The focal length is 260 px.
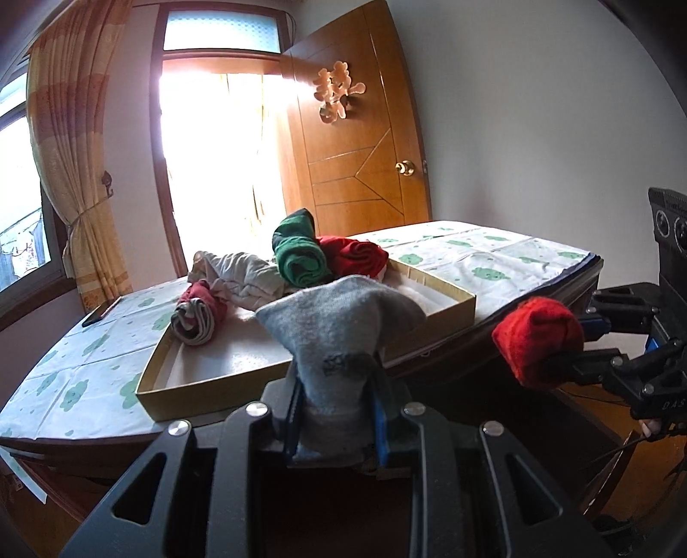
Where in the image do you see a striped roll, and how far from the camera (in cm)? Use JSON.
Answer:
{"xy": [196, 320], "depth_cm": 24.4}

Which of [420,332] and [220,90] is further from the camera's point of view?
[220,90]

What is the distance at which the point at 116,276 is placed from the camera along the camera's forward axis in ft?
2.656

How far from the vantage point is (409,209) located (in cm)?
103.0

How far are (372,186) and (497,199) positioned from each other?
1.796 feet

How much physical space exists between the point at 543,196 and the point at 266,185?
2.878m

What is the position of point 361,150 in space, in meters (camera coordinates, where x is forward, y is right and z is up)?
(1.057, 0.116, 0.650)

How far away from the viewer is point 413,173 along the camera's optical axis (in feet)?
3.117

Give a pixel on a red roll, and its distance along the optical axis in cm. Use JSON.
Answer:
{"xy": [357, 258], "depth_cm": 30.0}

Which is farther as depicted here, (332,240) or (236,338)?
(332,240)

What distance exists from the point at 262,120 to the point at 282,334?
339.1 centimetres

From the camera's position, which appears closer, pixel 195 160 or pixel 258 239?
pixel 195 160

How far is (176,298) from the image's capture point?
449mm

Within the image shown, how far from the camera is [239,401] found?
170 mm

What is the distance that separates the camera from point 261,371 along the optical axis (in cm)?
16.7

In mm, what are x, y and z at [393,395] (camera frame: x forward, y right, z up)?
(87, 20, -36)

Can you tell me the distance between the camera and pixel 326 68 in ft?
3.134

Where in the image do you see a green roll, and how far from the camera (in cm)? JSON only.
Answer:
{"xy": [301, 253], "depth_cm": 26.1}

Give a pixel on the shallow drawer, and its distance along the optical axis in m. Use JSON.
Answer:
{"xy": [215, 386], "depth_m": 0.160}

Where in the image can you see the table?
(86,374)

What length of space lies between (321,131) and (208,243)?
2.011 m

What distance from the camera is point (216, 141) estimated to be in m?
2.336
